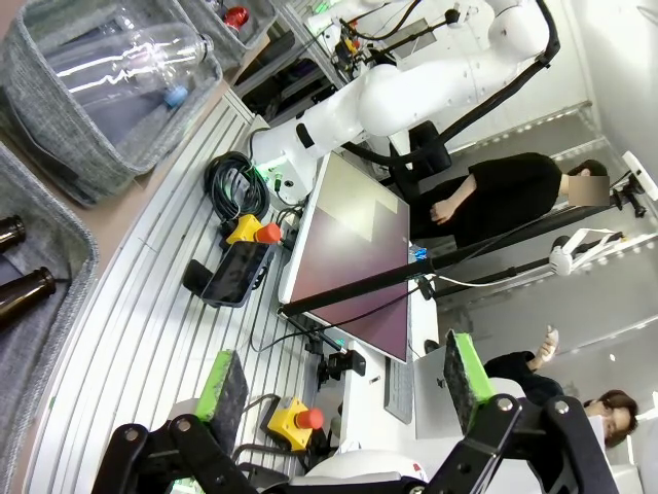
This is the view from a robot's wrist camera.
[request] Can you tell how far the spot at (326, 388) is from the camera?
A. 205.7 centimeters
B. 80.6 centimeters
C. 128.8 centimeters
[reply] B
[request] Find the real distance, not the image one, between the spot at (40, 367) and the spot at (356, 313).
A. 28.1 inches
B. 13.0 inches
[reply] A
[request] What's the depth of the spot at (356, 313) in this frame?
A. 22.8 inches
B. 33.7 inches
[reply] B
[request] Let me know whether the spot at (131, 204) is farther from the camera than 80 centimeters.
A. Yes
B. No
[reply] B
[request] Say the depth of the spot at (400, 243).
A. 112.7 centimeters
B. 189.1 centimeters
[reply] A
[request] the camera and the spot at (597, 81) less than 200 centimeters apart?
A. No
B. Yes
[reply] A
